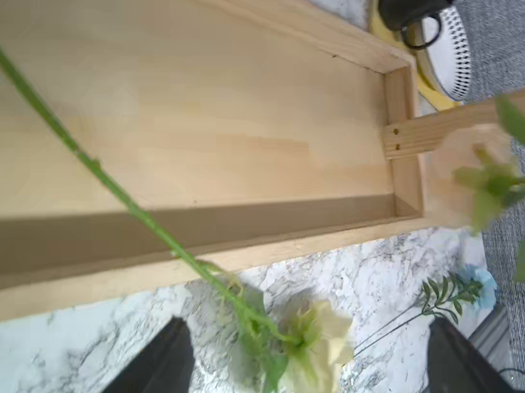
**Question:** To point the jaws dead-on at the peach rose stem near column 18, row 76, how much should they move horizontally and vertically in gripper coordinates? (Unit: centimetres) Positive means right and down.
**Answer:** [-17.8, -3.5]

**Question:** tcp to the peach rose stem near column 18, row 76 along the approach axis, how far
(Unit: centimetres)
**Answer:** 13.7

